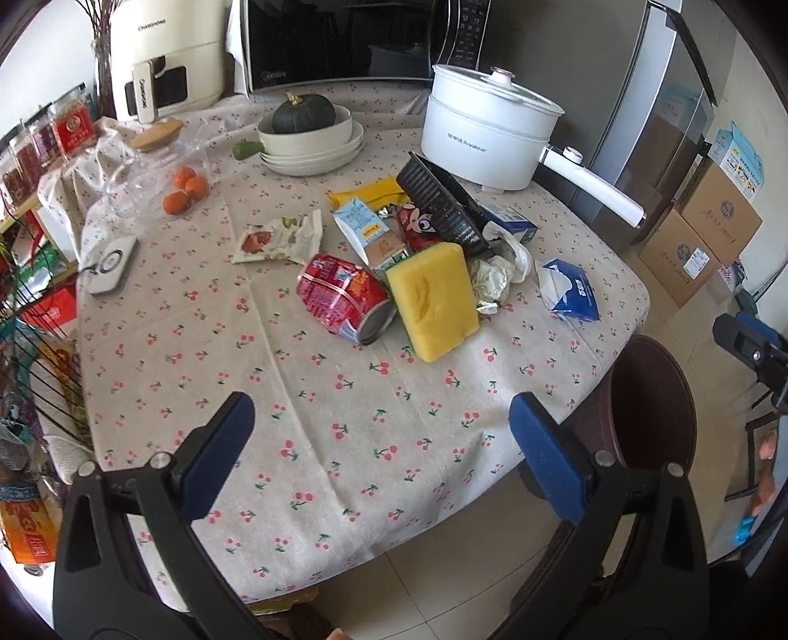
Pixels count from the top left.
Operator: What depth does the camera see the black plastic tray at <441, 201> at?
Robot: The distance from the camera to the black plastic tray at <441, 201> is 25.0 cm.
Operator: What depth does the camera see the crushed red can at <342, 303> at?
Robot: The distance from the camera to the crushed red can at <342, 303> is 25.7 cm.
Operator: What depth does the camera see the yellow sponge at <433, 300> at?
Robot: The distance from the camera to the yellow sponge at <433, 300> is 23.8 cm.
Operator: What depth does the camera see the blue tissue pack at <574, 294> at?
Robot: The distance from the camera to the blue tissue pack at <574, 294> is 30.3 cm.
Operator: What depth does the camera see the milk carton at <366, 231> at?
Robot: The distance from the camera to the milk carton at <366, 231> is 27.6 cm.
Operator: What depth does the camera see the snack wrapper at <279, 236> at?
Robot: The distance from the camera to the snack wrapper at <279, 236> is 34.3 cm.
